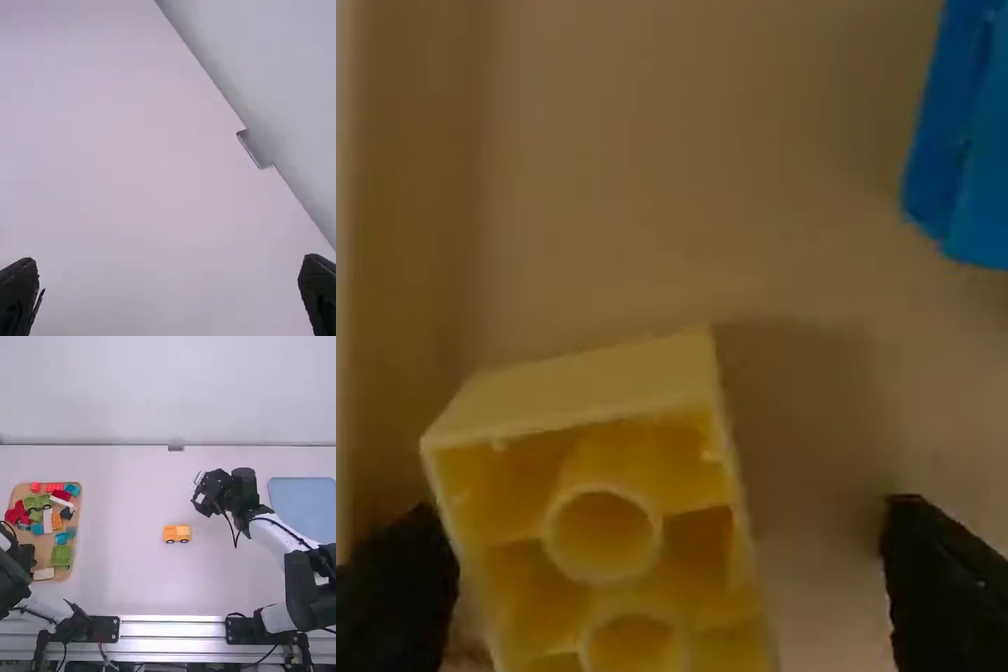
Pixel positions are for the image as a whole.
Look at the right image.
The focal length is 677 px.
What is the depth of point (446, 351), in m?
0.10
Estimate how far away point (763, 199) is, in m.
0.09
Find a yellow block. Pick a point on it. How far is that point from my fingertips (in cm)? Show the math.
Where the fingertips would meet: at (672, 536), depth ≈ 9.5 cm
Yellow block: at (604, 534), depth ≈ 7.8 cm
Ahead = object depth − fingertip depth = 7.8 − 9.5 = -1.7 cm
Right of the fingertips ≈ -0.8 cm
Down from the fingertips ≈ -0.6 cm
Total distance = √(ahead² + right² + down²) = √((-1.7)² + (-0.8)² + (-0.6)²) = 2.0 cm
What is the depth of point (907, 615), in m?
0.09
